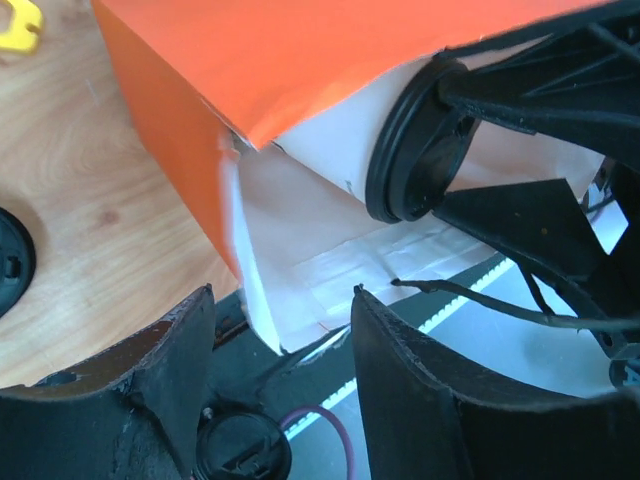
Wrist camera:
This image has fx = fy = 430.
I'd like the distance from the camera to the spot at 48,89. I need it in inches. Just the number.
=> 13
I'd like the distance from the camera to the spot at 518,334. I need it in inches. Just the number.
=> 23
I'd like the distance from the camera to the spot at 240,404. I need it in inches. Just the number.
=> 16
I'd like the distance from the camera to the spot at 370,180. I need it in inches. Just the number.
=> 8
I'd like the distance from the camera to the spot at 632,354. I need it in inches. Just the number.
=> 8
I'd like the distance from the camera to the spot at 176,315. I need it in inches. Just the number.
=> 4
